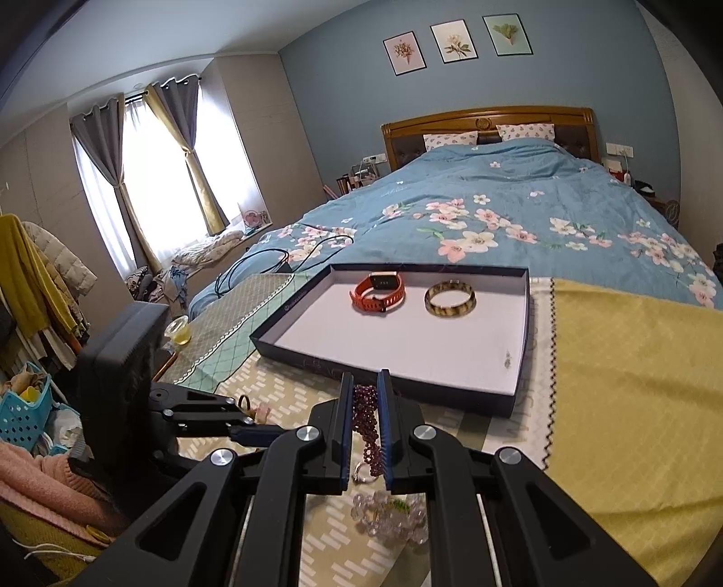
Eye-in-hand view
breadth of the orange smartwatch at pixel (382,280) = 7.2 cm
far object the box at pixel (460,361) vs the orange smartwatch at pixel (382,280) = the orange smartwatch
camera range to the blue floral duvet at pixel (518,202) = 81.0 cm
